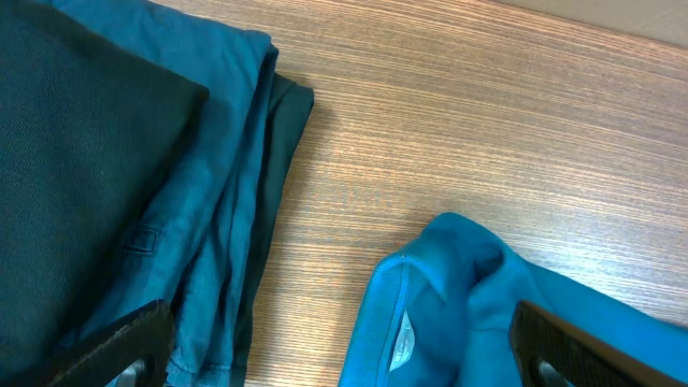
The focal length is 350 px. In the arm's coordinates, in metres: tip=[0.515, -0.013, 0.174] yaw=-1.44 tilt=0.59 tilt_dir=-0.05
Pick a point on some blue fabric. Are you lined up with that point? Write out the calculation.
Blue fabric: pixel (457, 278)
Going straight down, the gripper lands at: (314, 264)
Gap right in the picture ≈ 0.106 m
Gap up in the picture ≈ -0.008 m
Picture right, in the arm's axes = (cos(yaw), sin(yaw)) = (cos(-1.44), sin(-1.44)) = (0.130, -0.991)
Picture up, in the arm's axes = (-sin(yaw), cos(yaw)) = (0.991, 0.130)
Move = gap right × picture right + gap up × picture up = 0.106 × (0.130, -0.991) + (-0.008) × (0.991, 0.130) = (0.006, -0.106) m
New position = tip + move = (0.515, -0.013) + (0.006, -0.106) = (0.521, -0.119) m
Length of the move = √(0.006² + (-0.106)²) = 0.106 m
Lined up (within 0.02 m)? 0.106 ≥ 0.02, so no
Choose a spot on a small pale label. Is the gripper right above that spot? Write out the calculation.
Small pale label: pixel (404, 344)
Going straight down, the gripper lands at: (314, 264)
Gap right in the picture ≈ 0.064 m
Gap up in the picture ≈ -0.055 m
Picture right, in the arm's axes = (cos(yaw), sin(yaw)) = (cos(-1.44), sin(-1.44)) = (0.130, -0.991)
Picture up, in the arm's axes = (-sin(yaw), cos(yaw)) = (0.991, 0.130)
Move = gap right × picture right + gap up × picture up = 0.064 × (0.130, -0.991) + (-0.055) × (0.991, 0.130) = (-0.046, -0.071) m
New position = tip + move = (0.515, -0.013) + (-0.046, -0.071) = (0.469, -0.084) m
Length of the move = √((-0.046)² + (-0.071)²) = 0.085 m
Lined up (within 0.02 m)? 0.085 ≥ 0.02, so no
